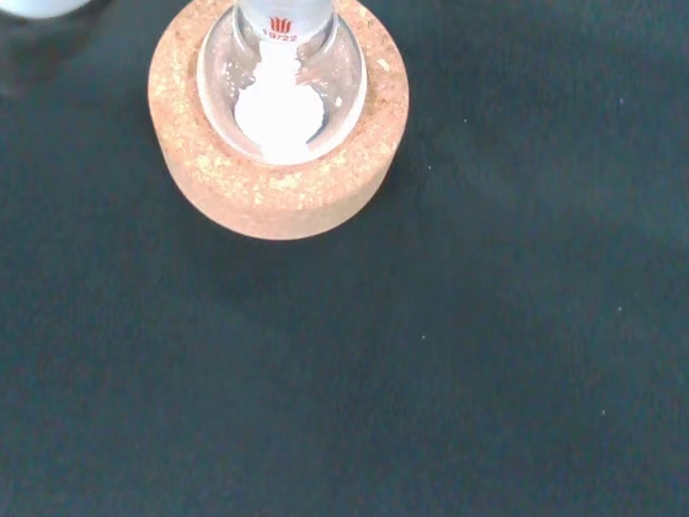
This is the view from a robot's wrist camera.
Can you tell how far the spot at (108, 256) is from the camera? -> 9.3 in
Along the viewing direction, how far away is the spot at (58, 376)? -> 8.9 in
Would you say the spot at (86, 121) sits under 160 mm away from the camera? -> no
